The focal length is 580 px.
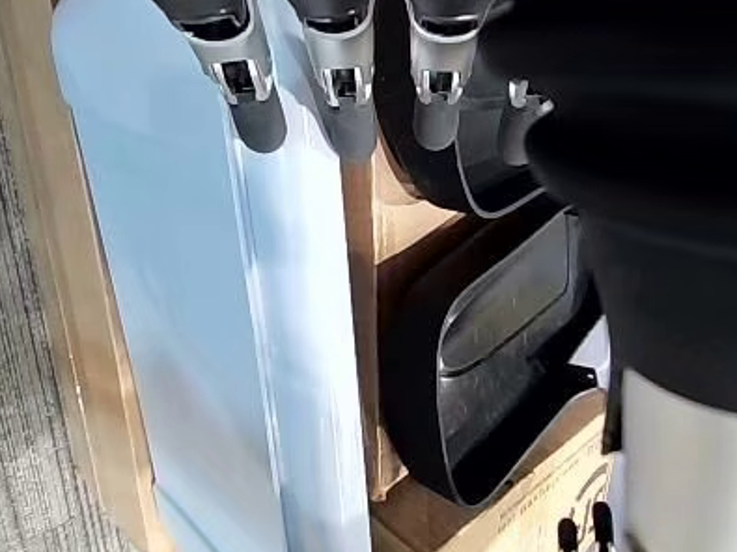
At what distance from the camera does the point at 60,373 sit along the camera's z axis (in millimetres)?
670

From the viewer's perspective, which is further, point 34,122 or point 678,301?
point 34,122

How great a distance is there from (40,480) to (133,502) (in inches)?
8.14

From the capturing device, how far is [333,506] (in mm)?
223

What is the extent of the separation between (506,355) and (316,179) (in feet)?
1.11

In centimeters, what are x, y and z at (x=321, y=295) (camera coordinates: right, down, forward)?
(-1.6, 0.7, 19.8)

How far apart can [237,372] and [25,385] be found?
21.28 inches

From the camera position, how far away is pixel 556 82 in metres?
0.06

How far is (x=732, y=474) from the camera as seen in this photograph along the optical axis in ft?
0.22

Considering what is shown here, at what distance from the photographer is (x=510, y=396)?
496 mm

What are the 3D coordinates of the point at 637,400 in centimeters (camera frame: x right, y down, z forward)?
(3.4, 1.6, 7.3)

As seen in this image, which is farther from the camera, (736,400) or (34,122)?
(34,122)

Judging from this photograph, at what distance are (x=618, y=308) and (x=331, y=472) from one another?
0.17 metres

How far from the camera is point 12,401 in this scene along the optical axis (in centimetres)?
67.4

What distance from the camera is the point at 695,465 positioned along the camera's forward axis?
0.226 feet

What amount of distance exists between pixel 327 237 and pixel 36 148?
468mm

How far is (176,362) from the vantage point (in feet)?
1.19

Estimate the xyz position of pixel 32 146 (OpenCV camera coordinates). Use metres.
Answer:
(-0.312, -0.121, 0.553)

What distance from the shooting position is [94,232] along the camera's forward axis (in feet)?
1.63

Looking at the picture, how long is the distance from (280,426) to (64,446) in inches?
24.26
